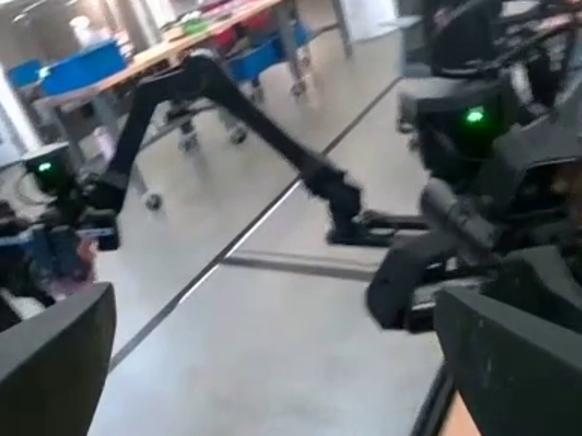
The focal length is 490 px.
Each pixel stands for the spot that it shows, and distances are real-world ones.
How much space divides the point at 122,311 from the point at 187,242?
635 millimetres

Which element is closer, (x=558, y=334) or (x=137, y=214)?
(x=558, y=334)

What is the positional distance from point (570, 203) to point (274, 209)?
2.69 m

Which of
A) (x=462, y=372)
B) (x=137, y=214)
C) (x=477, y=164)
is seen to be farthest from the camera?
(x=137, y=214)

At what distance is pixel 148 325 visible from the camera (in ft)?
7.57

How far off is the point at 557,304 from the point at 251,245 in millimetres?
2439

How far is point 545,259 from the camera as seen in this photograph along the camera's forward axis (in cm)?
30.0

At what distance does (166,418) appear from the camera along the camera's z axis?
1759 millimetres

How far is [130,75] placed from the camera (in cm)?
327.7

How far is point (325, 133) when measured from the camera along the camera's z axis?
12.425ft

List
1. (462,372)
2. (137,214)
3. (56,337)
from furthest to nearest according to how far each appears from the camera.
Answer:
(137,214) > (462,372) > (56,337)

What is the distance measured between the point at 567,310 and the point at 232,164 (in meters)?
3.72

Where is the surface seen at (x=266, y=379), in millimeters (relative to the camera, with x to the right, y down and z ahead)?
(-94, 596, 1797)

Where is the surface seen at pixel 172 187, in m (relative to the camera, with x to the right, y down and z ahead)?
(-0.971, -0.251, 3.883)

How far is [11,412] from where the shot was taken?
6.1cm

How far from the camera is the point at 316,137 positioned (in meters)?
3.75

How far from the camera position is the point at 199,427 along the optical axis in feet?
5.52

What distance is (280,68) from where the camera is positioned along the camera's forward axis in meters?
5.44

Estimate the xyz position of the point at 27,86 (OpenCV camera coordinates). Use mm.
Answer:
(-2774, -1391, 4860)

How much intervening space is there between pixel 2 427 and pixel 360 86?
185.47 inches

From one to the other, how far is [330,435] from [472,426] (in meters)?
1.12

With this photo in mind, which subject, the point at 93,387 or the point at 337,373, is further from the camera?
the point at 337,373

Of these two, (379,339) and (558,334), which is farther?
(379,339)
